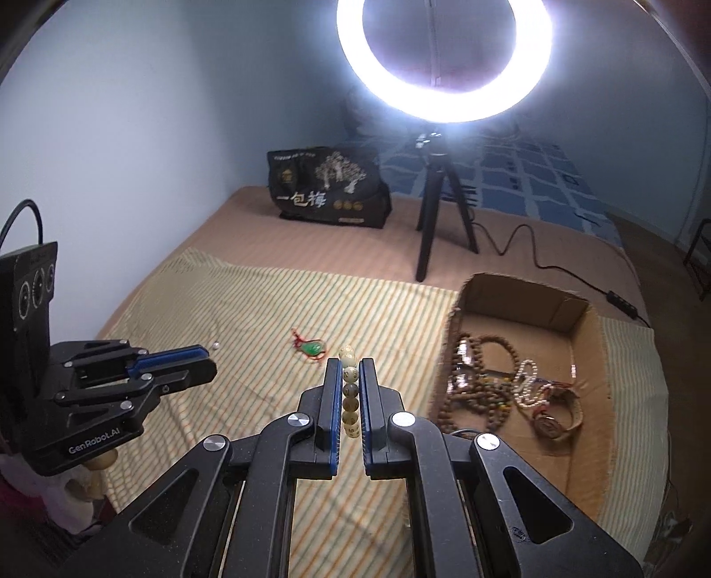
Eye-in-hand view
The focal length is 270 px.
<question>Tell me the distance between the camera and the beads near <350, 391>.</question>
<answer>11.3 centimeters</answer>
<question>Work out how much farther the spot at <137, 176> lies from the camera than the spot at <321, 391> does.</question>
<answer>31.2 centimeters</answer>
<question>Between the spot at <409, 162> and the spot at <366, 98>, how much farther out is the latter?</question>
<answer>15.2 centimeters</answer>
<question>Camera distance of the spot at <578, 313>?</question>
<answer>23.7 centimeters</answer>
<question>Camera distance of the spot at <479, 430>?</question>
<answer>21.2 centimeters</answer>
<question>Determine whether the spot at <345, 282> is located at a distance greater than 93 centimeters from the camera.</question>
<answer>no</answer>
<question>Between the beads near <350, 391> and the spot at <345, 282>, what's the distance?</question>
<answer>27.8 centimeters</answer>
